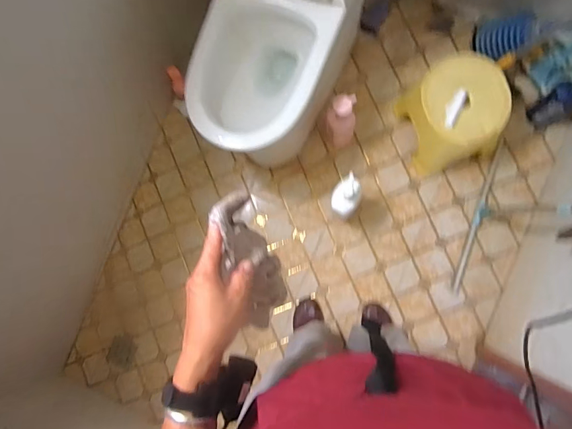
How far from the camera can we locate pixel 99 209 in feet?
4.412

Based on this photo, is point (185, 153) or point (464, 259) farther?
point (185, 153)

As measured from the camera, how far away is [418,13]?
4.582ft

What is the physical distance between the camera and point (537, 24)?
47.16 inches

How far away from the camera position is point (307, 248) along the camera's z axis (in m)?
1.335

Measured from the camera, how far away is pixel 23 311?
42.68 inches

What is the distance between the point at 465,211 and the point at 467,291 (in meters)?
0.256

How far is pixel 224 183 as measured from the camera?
141.2 cm

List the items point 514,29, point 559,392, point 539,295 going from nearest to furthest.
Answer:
1. point 559,392
2. point 539,295
3. point 514,29

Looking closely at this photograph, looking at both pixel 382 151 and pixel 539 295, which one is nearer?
pixel 539 295

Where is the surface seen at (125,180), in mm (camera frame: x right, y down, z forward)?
(-597, -123, 1434)

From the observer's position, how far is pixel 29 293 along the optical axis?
1097 mm

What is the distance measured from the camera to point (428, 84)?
1.134m

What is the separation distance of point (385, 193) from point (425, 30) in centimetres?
56.3

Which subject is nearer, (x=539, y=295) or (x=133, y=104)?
(x=539, y=295)

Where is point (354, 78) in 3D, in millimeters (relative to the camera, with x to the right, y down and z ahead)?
(231, -461, 1397)

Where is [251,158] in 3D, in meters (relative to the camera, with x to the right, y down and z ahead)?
(-0.125, -0.195, 1.398)

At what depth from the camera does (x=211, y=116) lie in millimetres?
1063

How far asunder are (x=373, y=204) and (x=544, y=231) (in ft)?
1.736

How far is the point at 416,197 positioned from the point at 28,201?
1.174 meters

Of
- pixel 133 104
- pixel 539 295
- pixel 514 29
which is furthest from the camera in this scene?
pixel 133 104

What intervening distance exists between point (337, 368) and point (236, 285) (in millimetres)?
140

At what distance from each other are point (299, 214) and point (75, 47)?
82.9 centimetres
